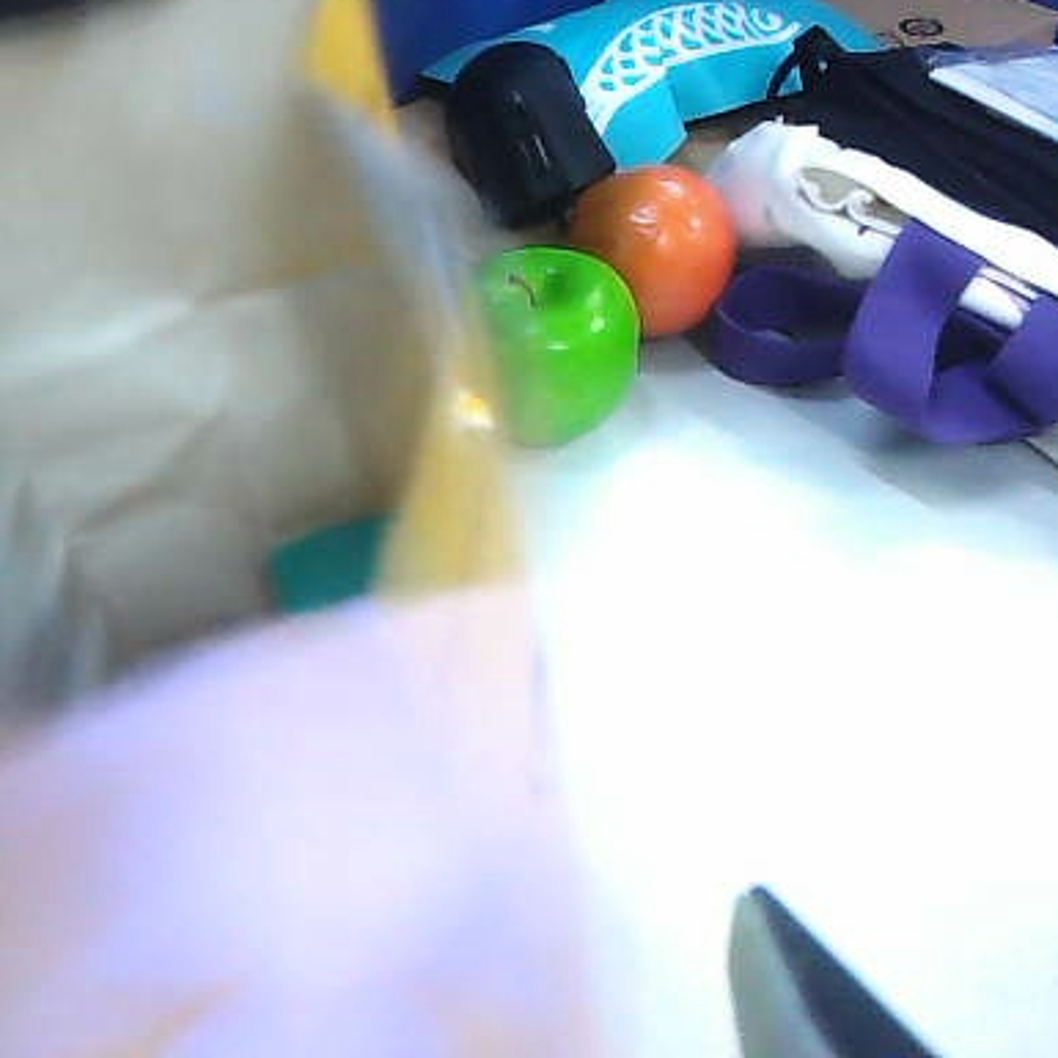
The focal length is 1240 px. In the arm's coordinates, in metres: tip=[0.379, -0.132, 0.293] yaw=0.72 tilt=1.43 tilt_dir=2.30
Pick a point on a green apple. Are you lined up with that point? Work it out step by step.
Green apple: pixel (564, 328)
Where the gripper would land if it went straight down: below the image
Gap right in the image ≈ 0.062 m
Gap up in the image ≈ 0.354 m
Image right, in the arm's axes = (cos(yaw), sin(yaw)) = (cos(0.72), sin(0.72)) = (0.752, 0.659)
Image up, in the arm's axes = (-sin(yaw), cos(yaw)) = (-0.659, 0.752)
Move = gap right × image right + gap up × image up = 0.062 × (0.752, 0.659) + 0.354 × (-0.659, 0.752) = (-0.187, 0.307) m
New position = tip + move = (0.379, -0.132) + (-0.187, 0.307) = (0.192, 0.175) m
Length of the move = √((-0.187)² + 0.307²) = 0.359 m
Lined up (within 0.02 m)? 0.359 ≥ 0.02, so no
